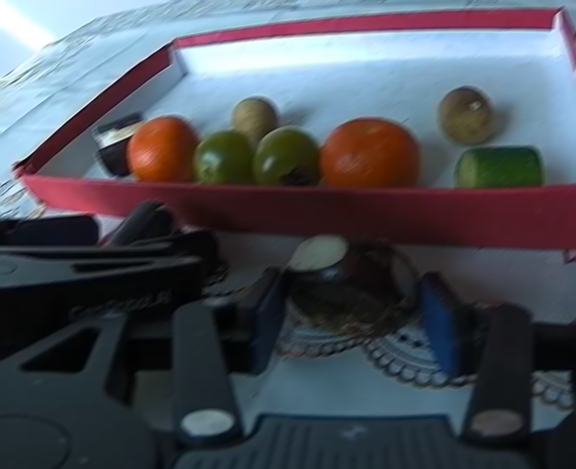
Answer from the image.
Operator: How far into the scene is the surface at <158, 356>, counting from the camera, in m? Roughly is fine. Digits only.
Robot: 0.09
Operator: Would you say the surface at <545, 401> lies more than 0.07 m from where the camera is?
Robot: yes
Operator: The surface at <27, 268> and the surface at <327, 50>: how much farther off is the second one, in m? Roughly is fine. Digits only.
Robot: 0.22
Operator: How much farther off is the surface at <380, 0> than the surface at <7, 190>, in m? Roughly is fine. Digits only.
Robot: 0.12
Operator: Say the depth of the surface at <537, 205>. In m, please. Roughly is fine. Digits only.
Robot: 0.16
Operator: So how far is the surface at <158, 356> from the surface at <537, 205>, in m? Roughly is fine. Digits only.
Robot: 0.14
